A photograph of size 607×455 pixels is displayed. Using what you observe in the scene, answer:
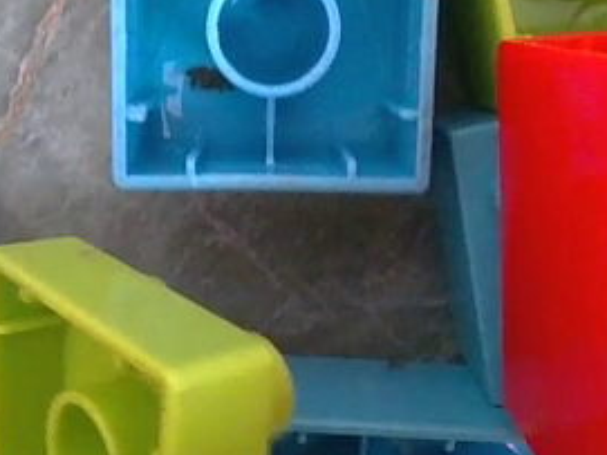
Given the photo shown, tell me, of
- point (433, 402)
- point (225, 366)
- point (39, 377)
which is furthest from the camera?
point (433, 402)

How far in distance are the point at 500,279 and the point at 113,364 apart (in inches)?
1.80

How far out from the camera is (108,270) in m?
0.077

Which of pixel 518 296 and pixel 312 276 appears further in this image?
pixel 312 276

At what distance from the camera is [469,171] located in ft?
0.321

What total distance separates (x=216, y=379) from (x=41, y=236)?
2.34 inches

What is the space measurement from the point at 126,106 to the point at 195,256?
3.3 cm

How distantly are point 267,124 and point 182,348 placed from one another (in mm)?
38

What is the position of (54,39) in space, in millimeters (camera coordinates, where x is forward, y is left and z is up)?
(107, 31, 23)

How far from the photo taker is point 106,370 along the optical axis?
0.251 feet

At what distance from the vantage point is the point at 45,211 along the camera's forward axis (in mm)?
112

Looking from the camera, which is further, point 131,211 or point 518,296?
point 131,211

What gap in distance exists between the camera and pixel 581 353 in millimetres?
70

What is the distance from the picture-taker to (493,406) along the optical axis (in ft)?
0.339

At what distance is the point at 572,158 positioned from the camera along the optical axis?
68 millimetres

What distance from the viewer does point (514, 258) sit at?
3.44 inches

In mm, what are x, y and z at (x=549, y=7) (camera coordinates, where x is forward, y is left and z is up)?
(104, -29, 25)

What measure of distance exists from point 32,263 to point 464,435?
0.052 meters

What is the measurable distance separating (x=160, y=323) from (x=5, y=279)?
2.1 cm

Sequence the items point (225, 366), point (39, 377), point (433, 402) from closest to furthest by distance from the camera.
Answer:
point (225, 366) → point (39, 377) → point (433, 402)

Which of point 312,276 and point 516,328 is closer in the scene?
point 516,328

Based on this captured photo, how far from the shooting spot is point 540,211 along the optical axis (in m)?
0.077

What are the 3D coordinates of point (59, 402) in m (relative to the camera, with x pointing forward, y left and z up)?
(0.072, 0.020, -0.015)
